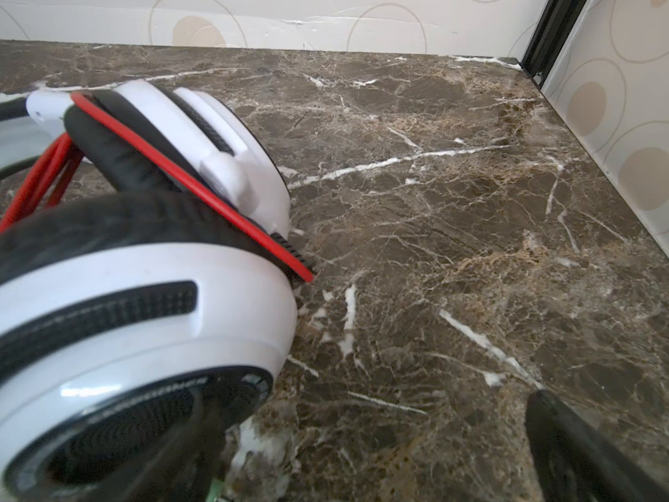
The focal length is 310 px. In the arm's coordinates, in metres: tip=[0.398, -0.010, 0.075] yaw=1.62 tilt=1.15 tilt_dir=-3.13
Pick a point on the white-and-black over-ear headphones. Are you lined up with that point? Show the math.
White-and-black over-ear headphones: at (122, 306)
Where the gripper would land if it went straight down: (362, 439)
Offset right in the image: about -0.060 m
Offset up in the image: about 0.013 m
Image right, in the arm's axes = (cos(yaw), sin(yaw)) = (cos(1.62), sin(1.62)) = (-0.049, 0.999)
Image up, in the arm's axes = (-sin(yaw), cos(yaw)) = (-0.999, -0.049)
Move = offset right * image right + offset up * image up = -0.060 * (-0.049, 0.999) + 0.013 * (-0.999, -0.049) = (-0.010, -0.061) m
New position = tip + move = (0.398, -0.010) + (-0.010, -0.061) = (0.388, -0.071) m
Distance to move = sqrt((-0.010)^2 + (-0.061)^2) = 0.062 m
Lined up (within 0.02 m)? 0.062 >= 0.02, so no
